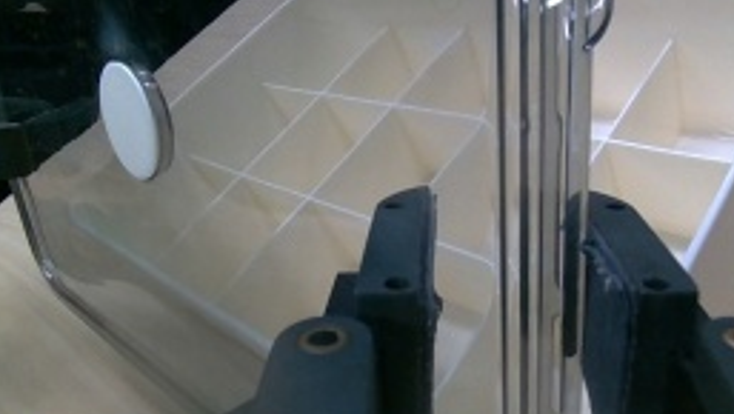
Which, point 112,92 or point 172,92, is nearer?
point 172,92

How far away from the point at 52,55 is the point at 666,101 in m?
0.257

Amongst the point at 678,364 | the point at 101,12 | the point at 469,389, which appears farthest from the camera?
the point at 101,12

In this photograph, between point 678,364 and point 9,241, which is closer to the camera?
point 678,364

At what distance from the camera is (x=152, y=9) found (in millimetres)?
222

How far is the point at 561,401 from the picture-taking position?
3.59 inches

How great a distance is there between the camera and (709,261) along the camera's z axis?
0.512 feet

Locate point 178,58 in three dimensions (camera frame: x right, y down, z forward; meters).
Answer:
(-0.064, -0.051, 0.223)

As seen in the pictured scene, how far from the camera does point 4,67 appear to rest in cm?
29.5

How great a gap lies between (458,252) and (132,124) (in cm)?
15.9

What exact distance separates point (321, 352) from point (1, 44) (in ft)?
0.932

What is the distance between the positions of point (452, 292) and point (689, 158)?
120mm

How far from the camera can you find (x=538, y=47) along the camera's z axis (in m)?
0.073

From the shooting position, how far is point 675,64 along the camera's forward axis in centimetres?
24.7

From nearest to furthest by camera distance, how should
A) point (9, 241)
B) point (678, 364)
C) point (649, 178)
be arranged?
point (678, 364) < point (649, 178) < point (9, 241)

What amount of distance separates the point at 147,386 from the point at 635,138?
0.860ft

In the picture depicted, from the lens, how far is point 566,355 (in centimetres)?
8.9

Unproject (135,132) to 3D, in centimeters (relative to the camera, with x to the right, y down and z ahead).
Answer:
(-8.4, -2.8, 24.1)

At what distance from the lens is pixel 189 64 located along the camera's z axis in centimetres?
22.1

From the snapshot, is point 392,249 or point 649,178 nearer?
point 392,249

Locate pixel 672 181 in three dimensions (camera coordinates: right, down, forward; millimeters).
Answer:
(110, -9, 211)

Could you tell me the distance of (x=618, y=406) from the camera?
75 mm

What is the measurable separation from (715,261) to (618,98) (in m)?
0.137
